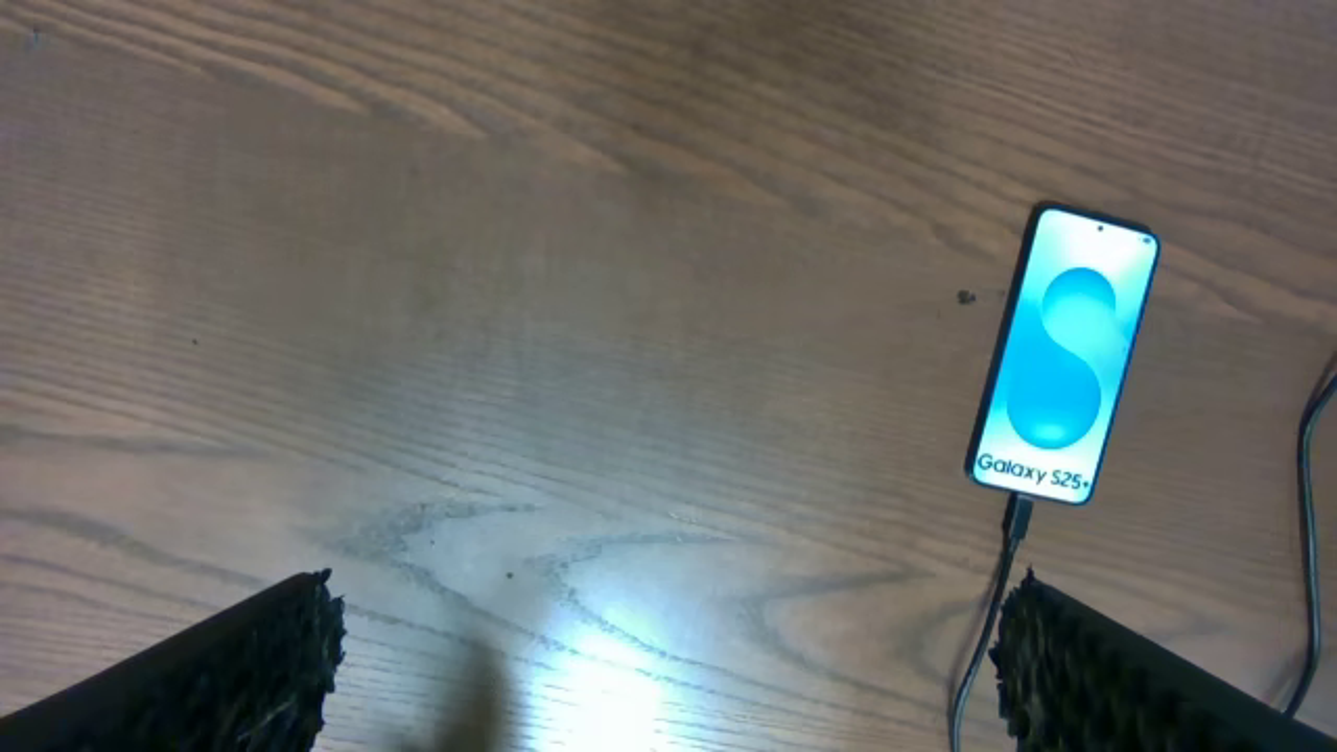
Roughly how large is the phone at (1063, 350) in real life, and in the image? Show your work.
Physical size ≈ 16.0 cm
Opposite edges: (1026, 491), (1100, 213)
Size in the image = √((1100 - 1026)² + (491 - 213)²) = 288 px
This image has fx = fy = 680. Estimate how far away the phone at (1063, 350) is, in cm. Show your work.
Depth = focal length · physical size / size in the image = 680 · 16.0 / 288 = 37.8 cm
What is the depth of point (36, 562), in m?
0.34
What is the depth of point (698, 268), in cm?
36.2
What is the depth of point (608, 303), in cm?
35.9
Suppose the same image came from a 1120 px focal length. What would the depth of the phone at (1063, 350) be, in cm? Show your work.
Depth = focal length · physical size / size in the image = 1120 · 16.0 / 288 = 62.2 cm
